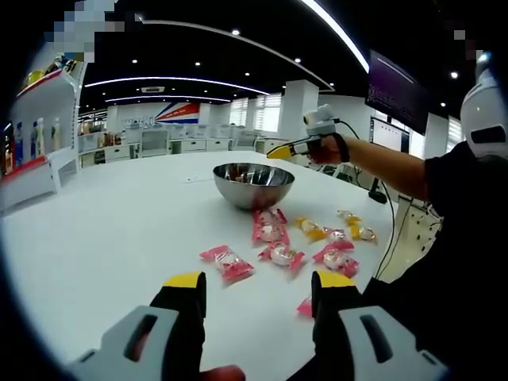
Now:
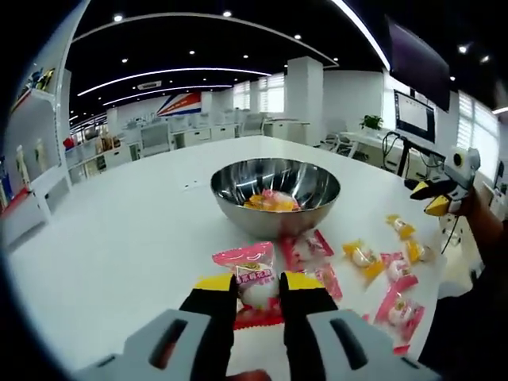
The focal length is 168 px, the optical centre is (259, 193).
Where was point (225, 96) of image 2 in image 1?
[222, 110]
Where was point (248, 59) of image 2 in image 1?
[249, 77]
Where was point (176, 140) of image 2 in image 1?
[172, 147]
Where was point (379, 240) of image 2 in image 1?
[326, 222]
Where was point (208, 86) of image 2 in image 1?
[208, 98]
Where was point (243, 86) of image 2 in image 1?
[241, 102]
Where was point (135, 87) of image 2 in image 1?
[138, 89]
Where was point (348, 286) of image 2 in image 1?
[296, 240]
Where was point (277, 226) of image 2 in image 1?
[251, 197]
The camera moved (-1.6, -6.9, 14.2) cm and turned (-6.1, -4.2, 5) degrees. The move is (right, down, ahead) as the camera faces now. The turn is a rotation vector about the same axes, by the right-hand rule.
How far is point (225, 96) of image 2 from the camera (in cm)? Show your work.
Match in image 1: (222, 110)
Lens distortion: too large to triangulate
Estimated depth ≈ 605.4 cm
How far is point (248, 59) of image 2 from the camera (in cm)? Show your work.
Match in image 1: (249, 77)
Lens distortion: too large to triangulate
Estimated depth ≈ 379.0 cm
